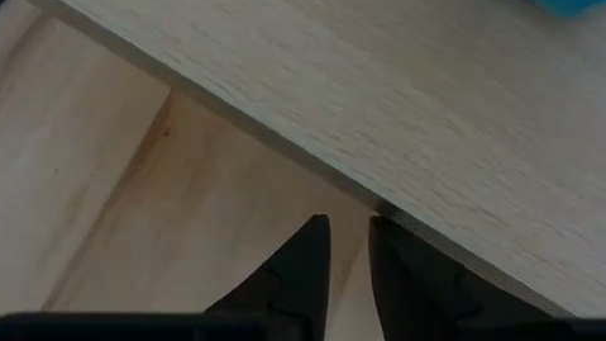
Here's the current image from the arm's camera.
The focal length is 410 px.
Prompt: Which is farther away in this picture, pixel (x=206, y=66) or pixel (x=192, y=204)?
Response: pixel (x=192, y=204)

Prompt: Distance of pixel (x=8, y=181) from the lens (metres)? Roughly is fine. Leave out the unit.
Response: 0.21

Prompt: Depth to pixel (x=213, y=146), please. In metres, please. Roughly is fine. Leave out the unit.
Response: 0.24

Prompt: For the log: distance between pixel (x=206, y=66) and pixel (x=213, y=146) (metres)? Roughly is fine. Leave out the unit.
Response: 0.16

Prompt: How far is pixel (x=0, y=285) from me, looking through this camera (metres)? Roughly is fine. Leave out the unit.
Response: 0.20

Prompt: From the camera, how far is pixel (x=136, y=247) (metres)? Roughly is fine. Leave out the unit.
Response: 0.22

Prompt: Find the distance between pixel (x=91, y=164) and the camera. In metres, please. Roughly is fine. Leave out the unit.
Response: 0.22

